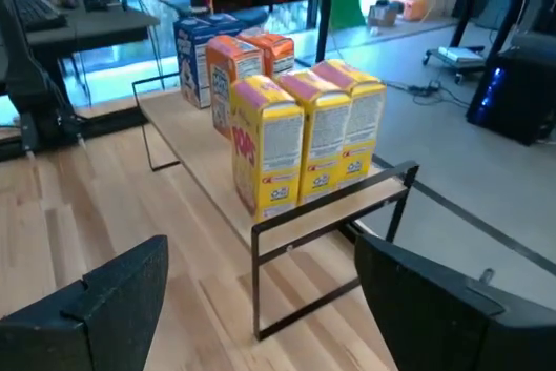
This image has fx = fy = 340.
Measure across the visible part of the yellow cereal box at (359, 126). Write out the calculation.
Physical size ≈ 10.7 cm
Edge pixels: (345, 63), (369, 166)
Apparent size = √((369 - 345)² + (166 - 63)²) = 106 px
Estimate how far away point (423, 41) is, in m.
3.904
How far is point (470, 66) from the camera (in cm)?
299.8
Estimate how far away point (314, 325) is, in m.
0.412
